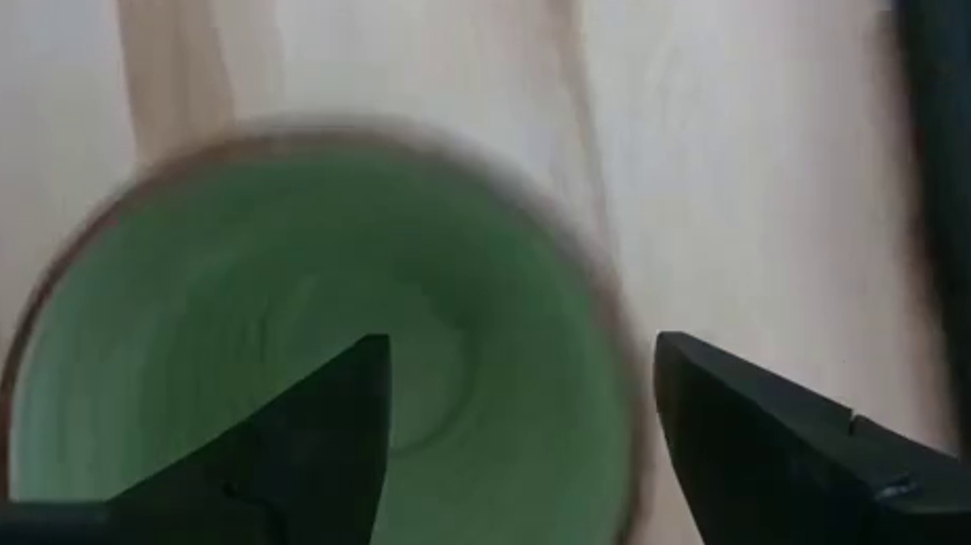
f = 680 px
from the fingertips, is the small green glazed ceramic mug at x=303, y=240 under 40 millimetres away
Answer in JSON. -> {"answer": false}
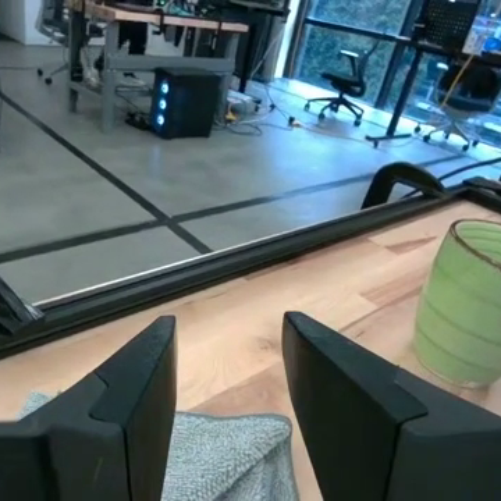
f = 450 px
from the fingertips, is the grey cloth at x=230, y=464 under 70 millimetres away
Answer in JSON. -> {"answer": false}
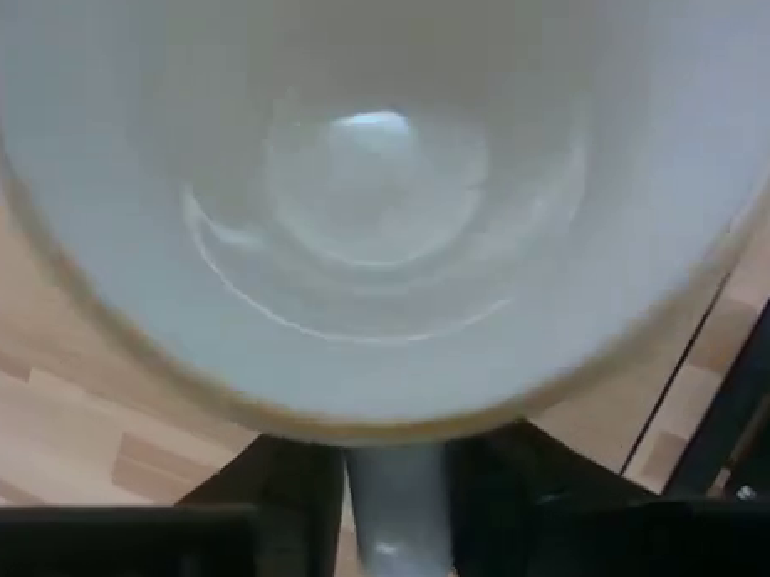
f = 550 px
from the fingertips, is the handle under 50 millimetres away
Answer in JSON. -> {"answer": true}
